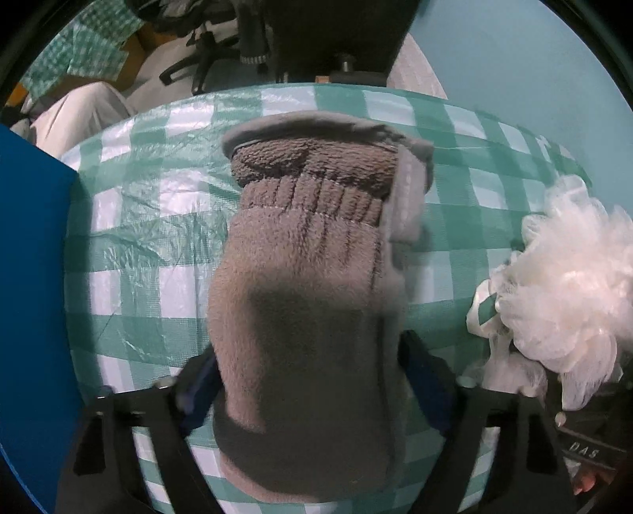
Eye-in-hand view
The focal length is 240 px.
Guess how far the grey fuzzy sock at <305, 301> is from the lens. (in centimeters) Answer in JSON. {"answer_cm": 8.2}
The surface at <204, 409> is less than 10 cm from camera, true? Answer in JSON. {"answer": true}
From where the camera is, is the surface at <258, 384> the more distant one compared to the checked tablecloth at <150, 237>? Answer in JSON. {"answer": false}
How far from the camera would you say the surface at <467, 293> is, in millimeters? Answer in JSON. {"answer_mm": 135}
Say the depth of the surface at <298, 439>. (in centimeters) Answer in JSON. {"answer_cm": 8.7}
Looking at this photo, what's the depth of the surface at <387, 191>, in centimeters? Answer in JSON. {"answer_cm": 8.3}
